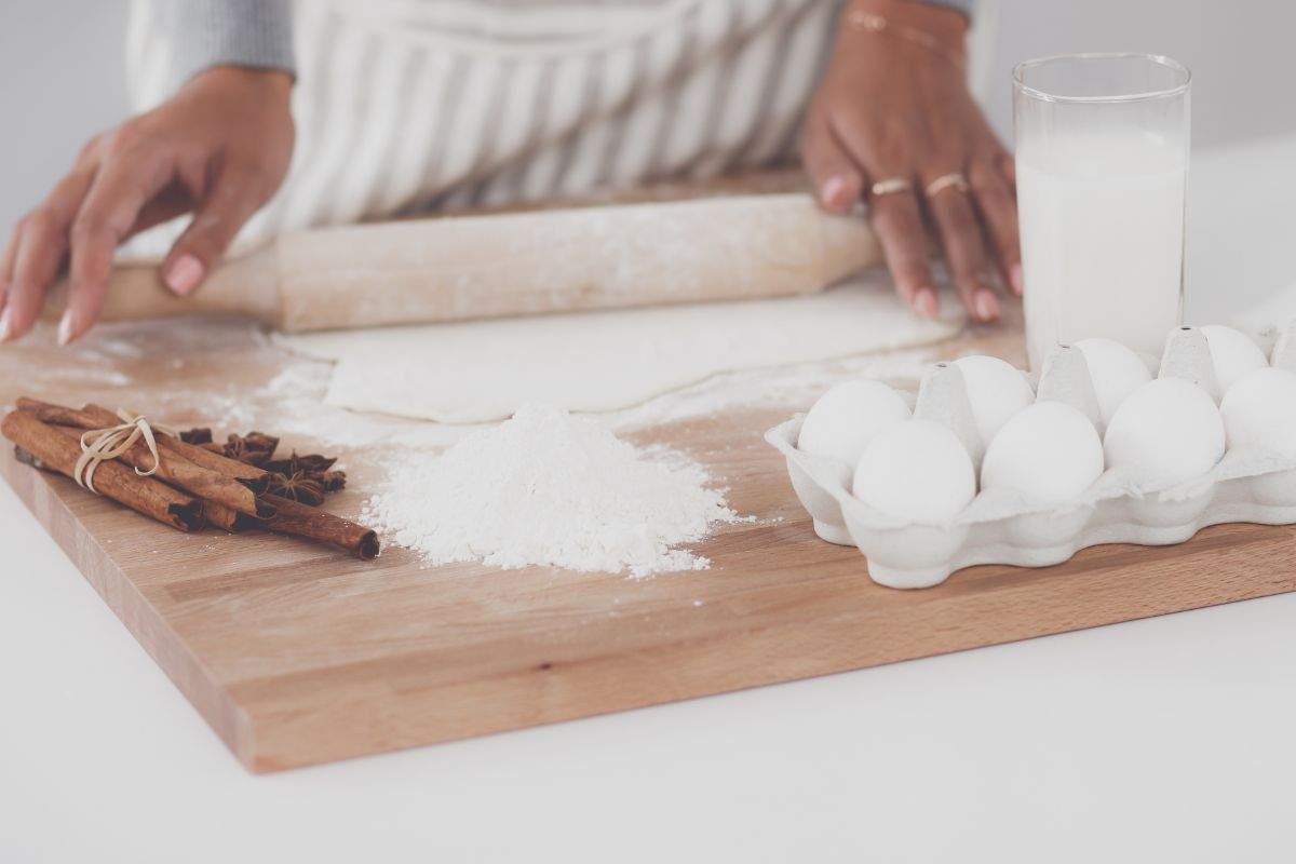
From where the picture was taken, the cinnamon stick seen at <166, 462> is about 0.882 m away.
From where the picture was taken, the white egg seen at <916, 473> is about 0.780 m away.
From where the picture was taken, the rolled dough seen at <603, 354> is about 1.067 m away.
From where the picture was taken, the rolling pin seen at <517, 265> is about 1.112 m away.
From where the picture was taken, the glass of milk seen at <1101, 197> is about 0.934 m away.
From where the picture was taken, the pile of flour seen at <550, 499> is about 0.846 m away.
